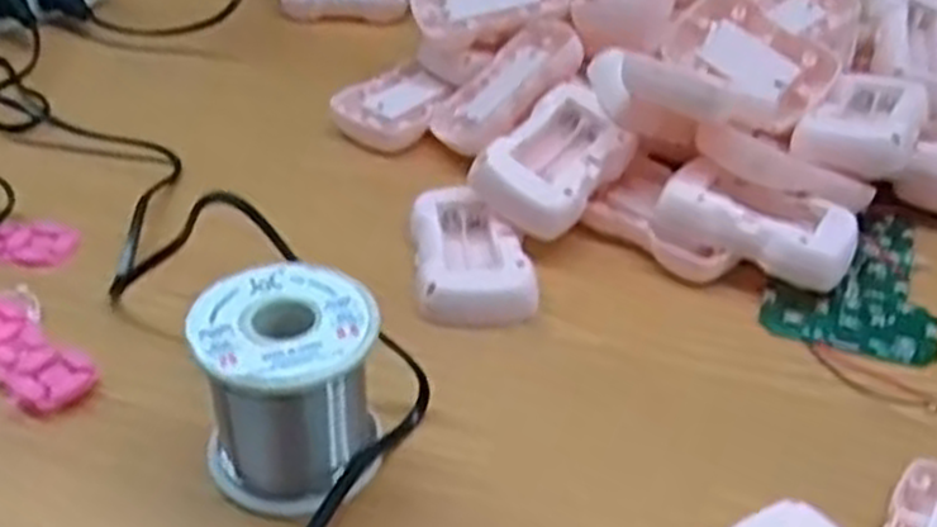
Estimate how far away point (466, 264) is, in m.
0.444
